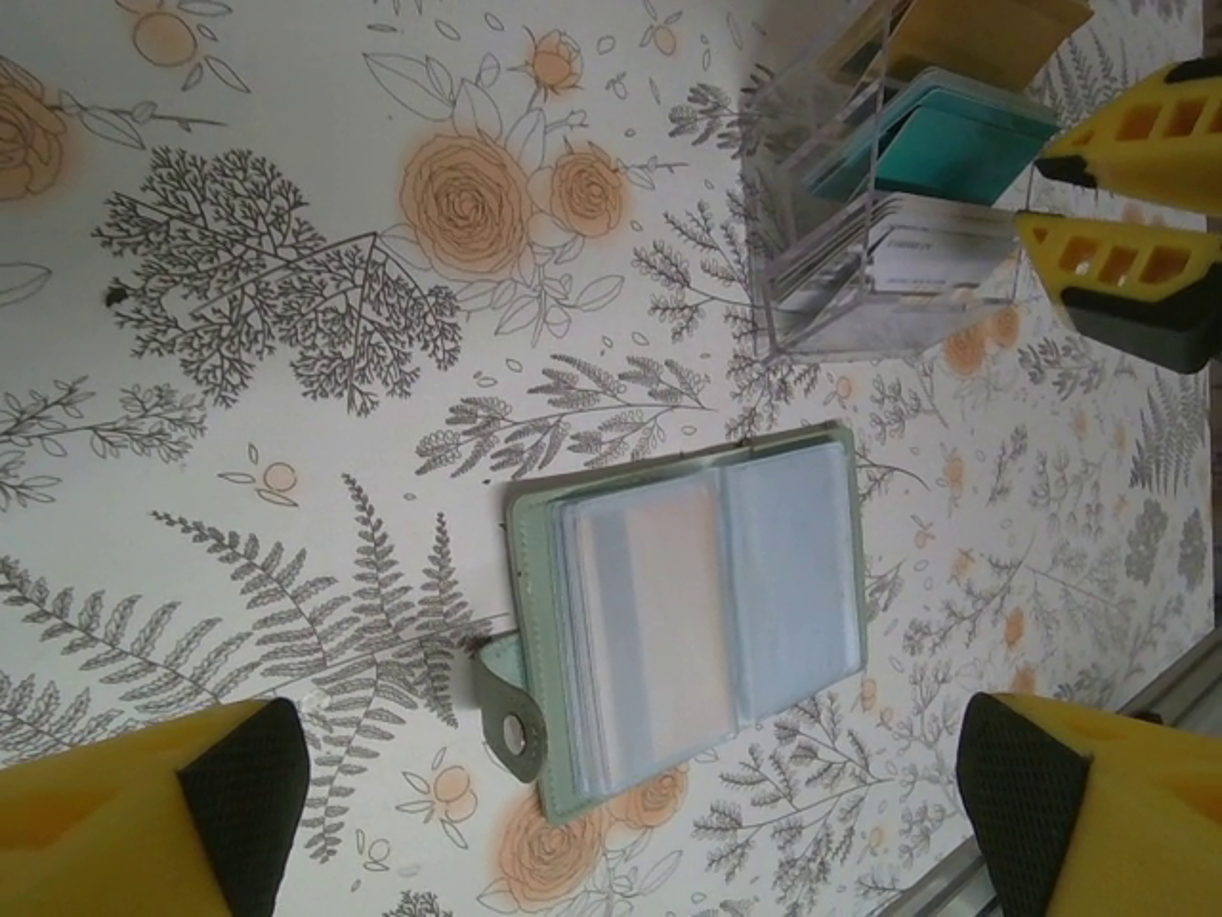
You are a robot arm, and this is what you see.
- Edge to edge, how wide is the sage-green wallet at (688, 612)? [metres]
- 0.102 metres
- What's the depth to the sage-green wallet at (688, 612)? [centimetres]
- 25.0 centimetres
